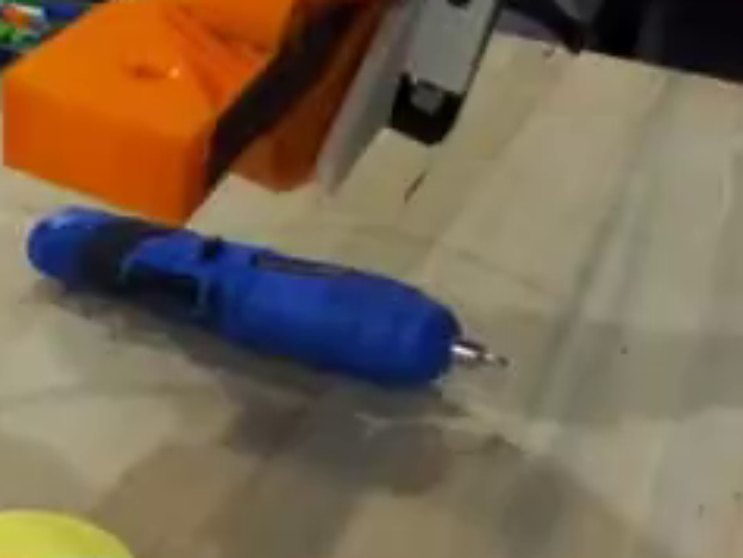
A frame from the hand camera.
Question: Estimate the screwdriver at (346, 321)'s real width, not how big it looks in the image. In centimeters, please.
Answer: Around 4.1 centimeters across.

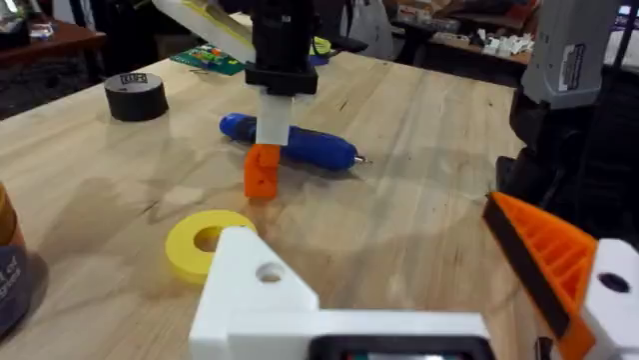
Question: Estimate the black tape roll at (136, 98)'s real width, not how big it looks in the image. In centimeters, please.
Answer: Around 7.9 centimeters across.

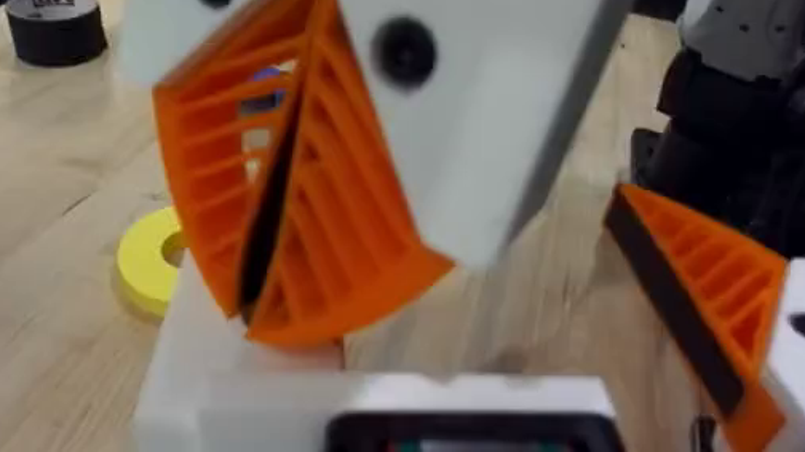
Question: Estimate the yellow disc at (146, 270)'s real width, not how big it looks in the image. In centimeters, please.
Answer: Around 3.2 centimeters across.

